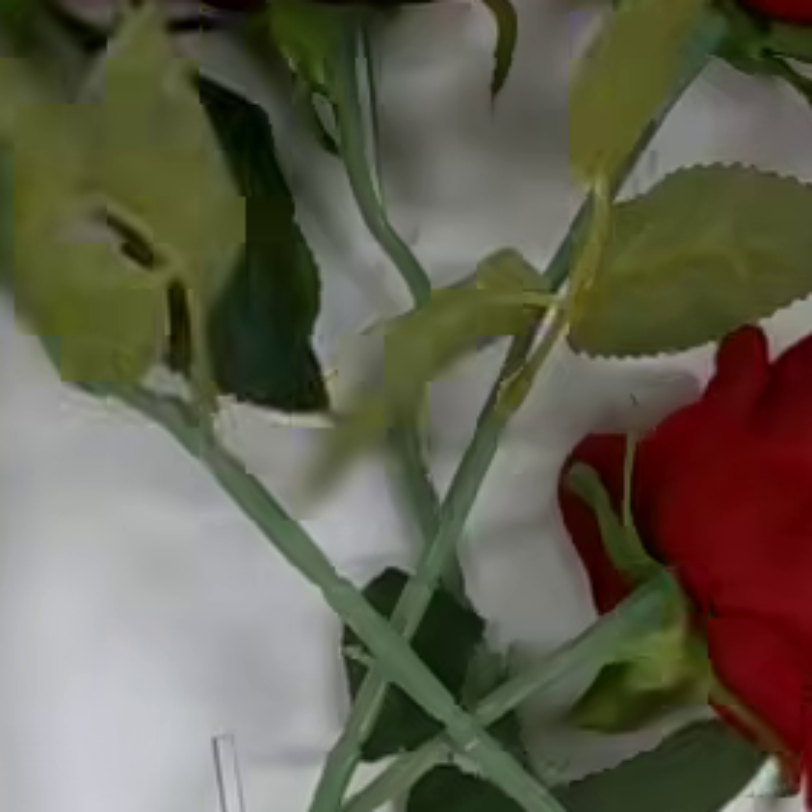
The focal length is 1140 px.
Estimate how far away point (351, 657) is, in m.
0.240
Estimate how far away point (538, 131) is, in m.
0.250
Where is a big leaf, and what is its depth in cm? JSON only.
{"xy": [697, 252], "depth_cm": 18.8}
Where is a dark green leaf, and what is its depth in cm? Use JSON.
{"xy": [264, 325], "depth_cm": 21.6}
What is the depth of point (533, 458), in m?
0.254
